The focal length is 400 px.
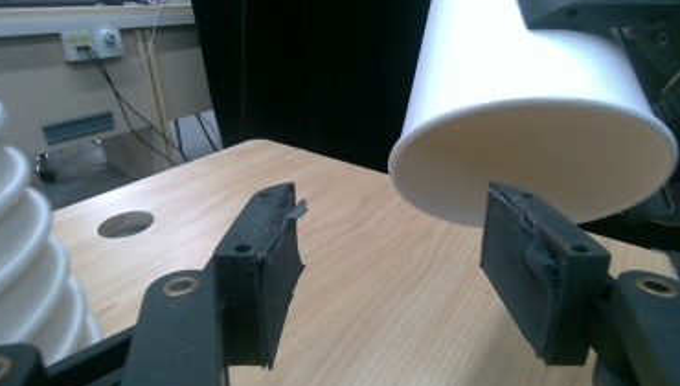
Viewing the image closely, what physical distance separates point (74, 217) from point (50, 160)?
179.5cm

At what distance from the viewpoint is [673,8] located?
11.0 centimetres

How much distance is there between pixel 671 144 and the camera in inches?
4.19

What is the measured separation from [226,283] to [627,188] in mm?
130

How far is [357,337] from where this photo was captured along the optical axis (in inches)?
10.49

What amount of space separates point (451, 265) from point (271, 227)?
27.8 centimetres

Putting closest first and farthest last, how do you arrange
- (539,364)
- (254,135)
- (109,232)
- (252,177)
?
(539,364) < (109,232) < (252,177) < (254,135)

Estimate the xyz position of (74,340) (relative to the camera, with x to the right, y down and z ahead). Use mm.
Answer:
(-69, 38, 104)

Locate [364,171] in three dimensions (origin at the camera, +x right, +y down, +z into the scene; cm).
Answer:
(3.1, -2.7, 50.1)

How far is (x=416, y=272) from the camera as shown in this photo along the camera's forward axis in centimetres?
32.5

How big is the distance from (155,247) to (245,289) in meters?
0.323

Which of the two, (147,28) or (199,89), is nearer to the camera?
(147,28)

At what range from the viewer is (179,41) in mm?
1472

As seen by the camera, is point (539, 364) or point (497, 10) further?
point (539, 364)

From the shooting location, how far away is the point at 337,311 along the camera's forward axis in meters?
0.288

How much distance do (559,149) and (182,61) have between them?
160.8 centimetres

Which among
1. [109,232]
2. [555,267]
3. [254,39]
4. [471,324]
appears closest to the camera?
[555,267]

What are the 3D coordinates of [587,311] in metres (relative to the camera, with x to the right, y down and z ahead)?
(0.045, 0.022, 0.071)

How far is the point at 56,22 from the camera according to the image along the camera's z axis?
1180mm

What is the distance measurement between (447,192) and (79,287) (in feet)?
0.418

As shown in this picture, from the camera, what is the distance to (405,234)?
37.5cm

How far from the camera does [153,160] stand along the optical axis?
1.621 meters

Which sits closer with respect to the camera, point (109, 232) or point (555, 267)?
point (555, 267)
